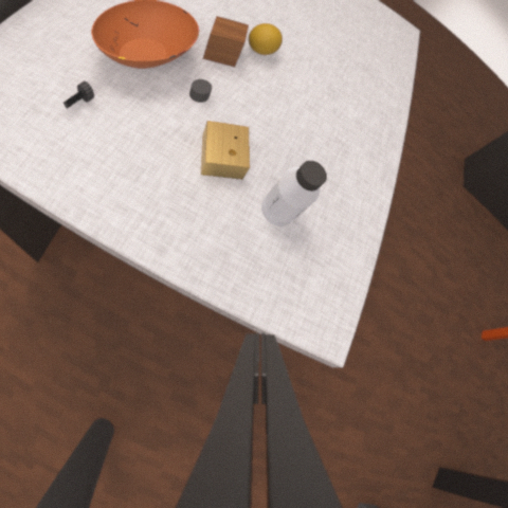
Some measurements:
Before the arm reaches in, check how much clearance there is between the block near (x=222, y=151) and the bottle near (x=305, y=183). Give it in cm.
Around 4 centimeters
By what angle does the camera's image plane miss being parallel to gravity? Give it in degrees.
Around 66 degrees
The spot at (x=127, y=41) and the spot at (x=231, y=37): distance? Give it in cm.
Around 16 centimeters
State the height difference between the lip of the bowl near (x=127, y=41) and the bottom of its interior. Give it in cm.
Around 5 centimeters
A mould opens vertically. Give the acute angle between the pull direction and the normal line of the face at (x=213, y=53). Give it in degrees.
Around 90 degrees
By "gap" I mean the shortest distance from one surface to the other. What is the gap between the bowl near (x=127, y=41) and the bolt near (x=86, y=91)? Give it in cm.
Around 4 centimeters
